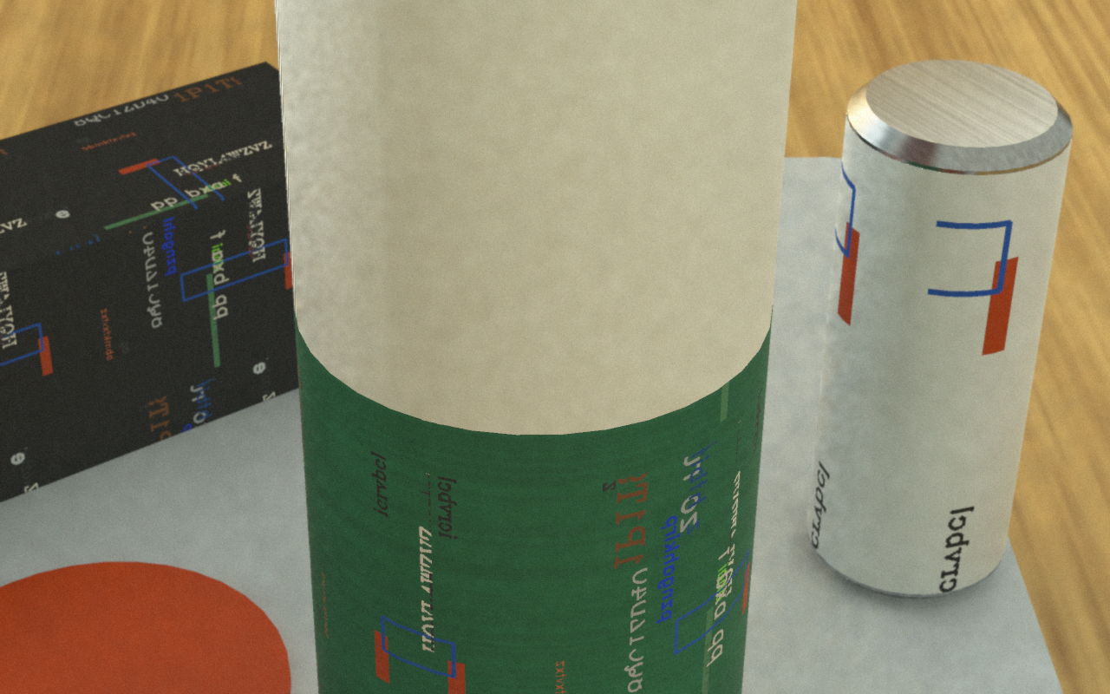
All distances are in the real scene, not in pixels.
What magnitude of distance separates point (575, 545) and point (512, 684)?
3.4cm

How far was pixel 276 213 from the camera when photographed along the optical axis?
61.1cm

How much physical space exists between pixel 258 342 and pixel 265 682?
0.126m

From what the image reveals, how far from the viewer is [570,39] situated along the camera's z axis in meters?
0.326

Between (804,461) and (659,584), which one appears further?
(804,461)

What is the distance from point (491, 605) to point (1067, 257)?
38.4cm

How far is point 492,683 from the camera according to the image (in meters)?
0.398

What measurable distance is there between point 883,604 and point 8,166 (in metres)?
0.270

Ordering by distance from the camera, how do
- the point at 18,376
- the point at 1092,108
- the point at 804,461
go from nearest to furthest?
1. the point at 18,376
2. the point at 804,461
3. the point at 1092,108

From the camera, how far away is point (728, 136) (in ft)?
1.146

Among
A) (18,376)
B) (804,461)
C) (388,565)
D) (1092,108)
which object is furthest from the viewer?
(1092,108)

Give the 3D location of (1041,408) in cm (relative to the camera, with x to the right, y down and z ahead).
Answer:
(14.4, 1.8, 64.6)

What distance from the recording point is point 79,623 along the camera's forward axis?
553mm

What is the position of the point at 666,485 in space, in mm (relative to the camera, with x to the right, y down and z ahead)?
(19, 24, 380)

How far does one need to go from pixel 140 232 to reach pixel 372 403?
0.230 m

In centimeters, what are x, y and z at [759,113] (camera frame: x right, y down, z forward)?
(3.3, -3.8, 35.4)

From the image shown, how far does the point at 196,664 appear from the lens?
1.773 feet

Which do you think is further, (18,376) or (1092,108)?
(1092,108)

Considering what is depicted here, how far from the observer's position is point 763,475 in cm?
61.5

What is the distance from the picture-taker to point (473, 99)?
0.332 m

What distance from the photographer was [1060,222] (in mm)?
737

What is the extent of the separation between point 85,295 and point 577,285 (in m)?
0.267

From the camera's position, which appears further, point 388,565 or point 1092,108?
point 1092,108
